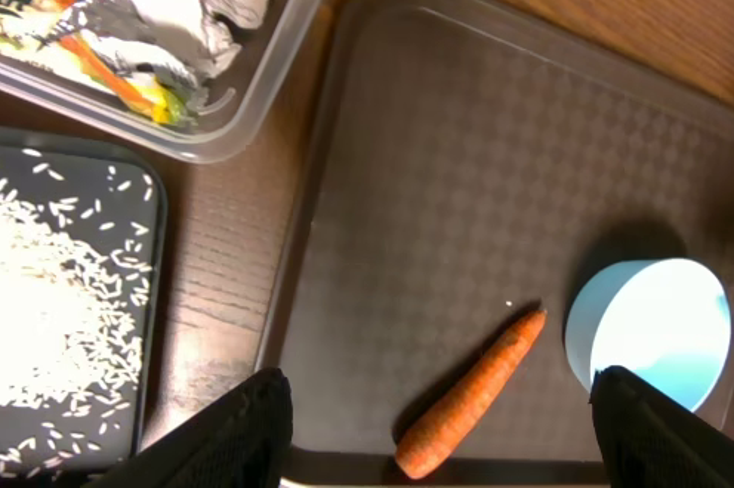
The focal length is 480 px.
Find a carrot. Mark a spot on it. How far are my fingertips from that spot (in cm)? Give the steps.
Where the fingertips would meet: pixel (433, 392), depth ≈ 9.5 cm
Carrot: pixel (437, 434), depth ≈ 28.8 cm
Forward = object depth - fingertip depth = 28.8 - 9.5 = 19.3 cm
Right of the fingertips ≈ 0.0 cm
Down from the fingertips ≈ 9.3 cm
Distance = √(forward² + right² + down²) = √(19.3² + 0.0² + 9.3²) = 21.4 cm
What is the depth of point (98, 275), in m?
0.236
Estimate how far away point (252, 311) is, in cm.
26.7
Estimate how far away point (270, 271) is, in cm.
26.8
